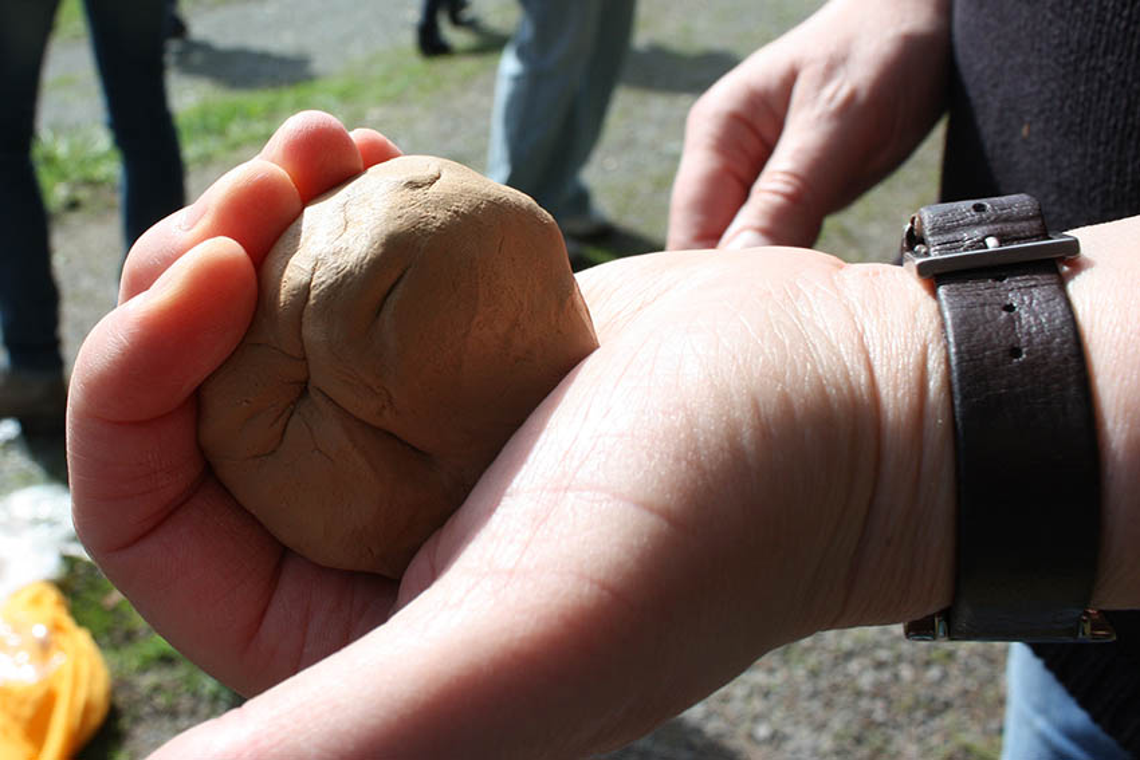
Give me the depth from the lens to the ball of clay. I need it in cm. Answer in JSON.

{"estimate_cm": 24.9}

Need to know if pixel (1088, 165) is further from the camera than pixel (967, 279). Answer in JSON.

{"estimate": true}

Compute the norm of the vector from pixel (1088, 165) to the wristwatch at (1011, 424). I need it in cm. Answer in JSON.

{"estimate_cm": 7.7}

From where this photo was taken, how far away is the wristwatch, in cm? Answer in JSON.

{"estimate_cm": 21.6}

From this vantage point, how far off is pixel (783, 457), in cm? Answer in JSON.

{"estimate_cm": 22.3}

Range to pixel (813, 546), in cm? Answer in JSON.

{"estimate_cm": 22.7}

